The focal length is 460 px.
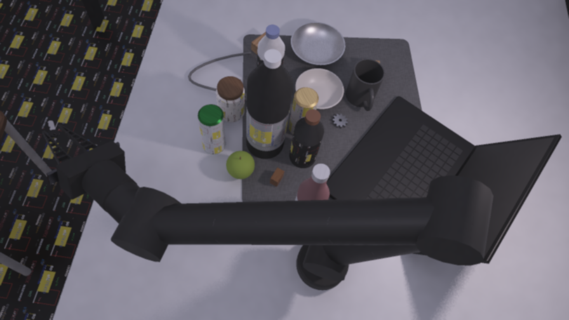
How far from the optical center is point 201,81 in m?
1.132

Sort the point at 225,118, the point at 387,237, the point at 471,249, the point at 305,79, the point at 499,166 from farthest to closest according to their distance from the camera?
the point at 305,79 → the point at 225,118 → the point at 499,166 → the point at 387,237 → the point at 471,249

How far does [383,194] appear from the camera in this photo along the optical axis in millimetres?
1019

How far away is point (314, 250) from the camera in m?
0.821

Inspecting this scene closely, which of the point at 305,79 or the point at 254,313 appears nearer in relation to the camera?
the point at 254,313

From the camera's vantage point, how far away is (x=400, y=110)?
1.125 meters

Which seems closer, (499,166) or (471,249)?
(471,249)

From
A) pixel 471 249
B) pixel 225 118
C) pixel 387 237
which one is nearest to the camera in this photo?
pixel 471 249

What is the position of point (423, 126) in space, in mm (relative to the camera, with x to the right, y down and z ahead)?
(338, -81, 1108)

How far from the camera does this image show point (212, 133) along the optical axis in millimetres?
956

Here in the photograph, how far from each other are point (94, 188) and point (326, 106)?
1.931 ft

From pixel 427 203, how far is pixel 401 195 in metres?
0.455

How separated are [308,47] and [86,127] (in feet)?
3.882

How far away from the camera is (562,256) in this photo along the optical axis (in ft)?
3.294

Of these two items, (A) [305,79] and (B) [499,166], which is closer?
(B) [499,166]

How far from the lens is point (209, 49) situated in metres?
1.178

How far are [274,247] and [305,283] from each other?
0.097m

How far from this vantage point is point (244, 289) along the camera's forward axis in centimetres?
91.7

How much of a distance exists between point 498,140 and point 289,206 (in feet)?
2.403

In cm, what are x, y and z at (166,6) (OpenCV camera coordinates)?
(-31.7, -41.2, 123.0)

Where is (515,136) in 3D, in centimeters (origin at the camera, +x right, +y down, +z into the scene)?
(57.3, -5.8, 113.5)

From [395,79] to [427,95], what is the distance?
9.1 cm

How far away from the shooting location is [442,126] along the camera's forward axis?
1.115 meters
